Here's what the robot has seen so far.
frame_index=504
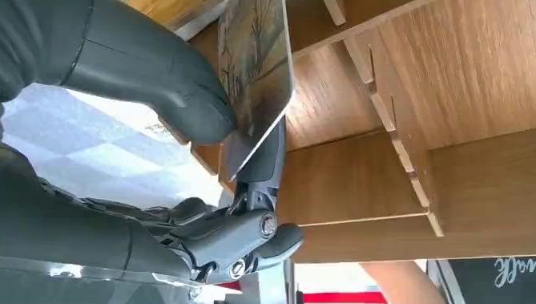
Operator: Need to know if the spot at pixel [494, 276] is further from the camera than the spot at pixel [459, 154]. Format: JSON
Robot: {"value": true}
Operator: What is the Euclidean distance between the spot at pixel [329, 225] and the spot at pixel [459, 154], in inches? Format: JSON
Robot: {"value_in": 3.5}
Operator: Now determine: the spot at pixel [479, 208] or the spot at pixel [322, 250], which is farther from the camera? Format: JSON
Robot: {"value": "spot at pixel [322, 250]"}
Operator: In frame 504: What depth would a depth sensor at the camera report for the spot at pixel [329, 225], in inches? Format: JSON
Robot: {"value_in": 9.3}
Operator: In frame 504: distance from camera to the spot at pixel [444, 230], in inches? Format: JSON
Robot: {"value_in": 7.9}
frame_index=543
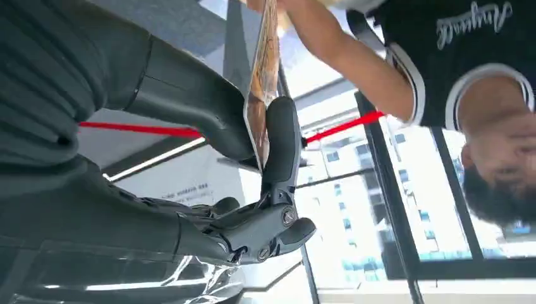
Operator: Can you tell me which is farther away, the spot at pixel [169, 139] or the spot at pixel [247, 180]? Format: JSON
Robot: {"value": "spot at pixel [169, 139]"}
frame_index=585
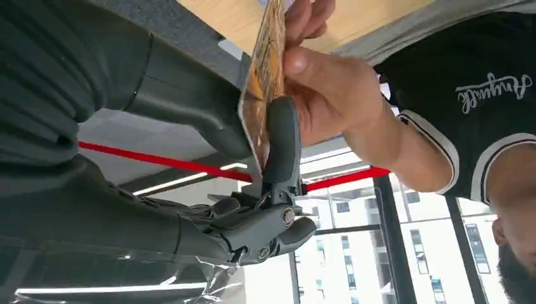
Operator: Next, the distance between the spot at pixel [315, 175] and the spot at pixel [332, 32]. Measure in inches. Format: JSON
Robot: {"value_in": 160.7}
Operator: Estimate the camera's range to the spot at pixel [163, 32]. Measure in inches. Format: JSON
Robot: {"value_in": 58.9}
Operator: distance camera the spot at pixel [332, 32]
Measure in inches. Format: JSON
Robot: {"value_in": 20.7}
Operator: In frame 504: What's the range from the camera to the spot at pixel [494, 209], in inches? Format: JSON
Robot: {"value_in": 7.6}
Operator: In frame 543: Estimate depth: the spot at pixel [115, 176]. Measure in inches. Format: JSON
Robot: {"value_in": 197.9}
